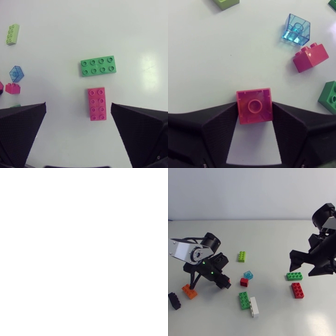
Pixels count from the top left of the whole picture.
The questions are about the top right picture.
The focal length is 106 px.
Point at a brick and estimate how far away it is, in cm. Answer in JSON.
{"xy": [255, 106], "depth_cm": 9.9}
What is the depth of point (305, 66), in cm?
10.7
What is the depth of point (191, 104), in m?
0.11
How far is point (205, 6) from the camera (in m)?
0.14
